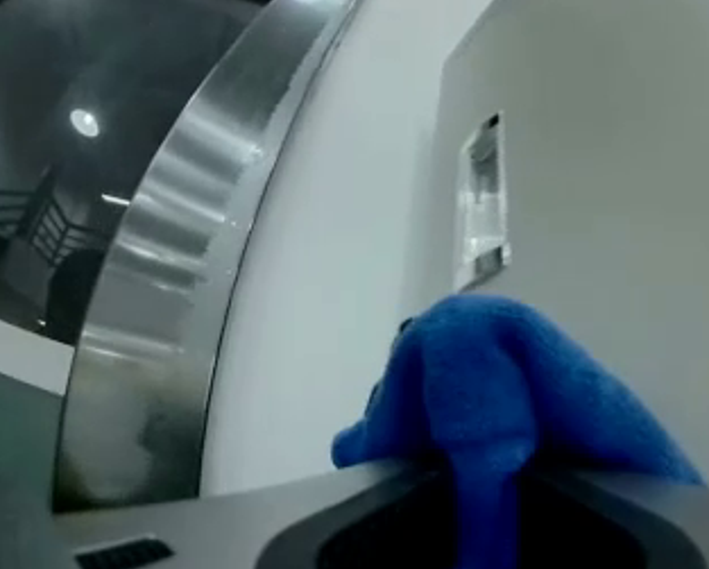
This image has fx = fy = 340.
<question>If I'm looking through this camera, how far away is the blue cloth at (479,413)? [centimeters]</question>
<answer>about 8.3 cm</answer>
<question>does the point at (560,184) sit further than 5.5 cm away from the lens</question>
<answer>yes</answer>
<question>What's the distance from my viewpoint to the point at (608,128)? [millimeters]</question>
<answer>about 95 mm</answer>
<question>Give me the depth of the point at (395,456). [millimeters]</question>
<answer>about 99 mm</answer>
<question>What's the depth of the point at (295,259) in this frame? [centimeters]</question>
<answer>about 22.4 cm</answer>
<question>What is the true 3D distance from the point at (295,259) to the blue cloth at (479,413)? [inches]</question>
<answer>about 6.5 in</answer>
